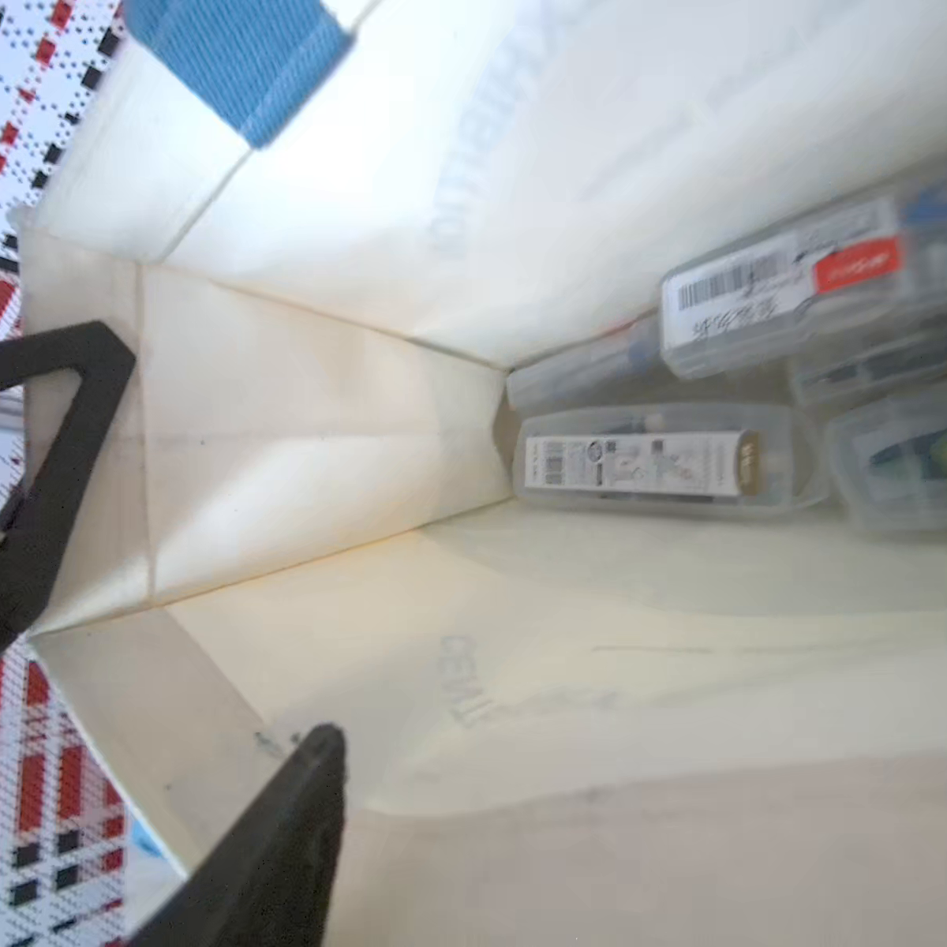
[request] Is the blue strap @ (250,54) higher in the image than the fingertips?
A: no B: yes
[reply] B: yes
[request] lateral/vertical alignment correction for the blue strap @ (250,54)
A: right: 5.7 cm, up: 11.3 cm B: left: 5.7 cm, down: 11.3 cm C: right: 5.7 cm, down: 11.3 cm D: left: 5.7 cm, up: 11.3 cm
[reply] D: left: 5.7 cm, up: 11.3 cm
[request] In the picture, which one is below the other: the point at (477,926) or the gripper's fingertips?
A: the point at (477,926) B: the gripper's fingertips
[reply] A: the point at (477,926)
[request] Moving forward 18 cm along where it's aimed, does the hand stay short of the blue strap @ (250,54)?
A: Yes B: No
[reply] B: No
